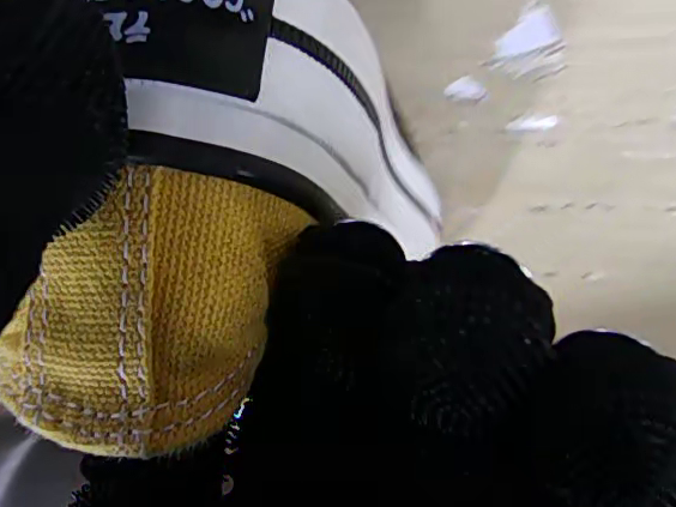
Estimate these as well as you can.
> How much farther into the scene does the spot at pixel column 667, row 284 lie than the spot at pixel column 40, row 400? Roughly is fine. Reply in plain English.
About 16 cm.
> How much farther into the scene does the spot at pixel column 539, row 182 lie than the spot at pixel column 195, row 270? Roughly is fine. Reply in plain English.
About 12 cm.
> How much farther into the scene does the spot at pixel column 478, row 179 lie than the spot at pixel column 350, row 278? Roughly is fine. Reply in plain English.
About 12 cm.
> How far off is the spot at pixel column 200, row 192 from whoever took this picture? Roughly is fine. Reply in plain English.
It's about 11 cm away.
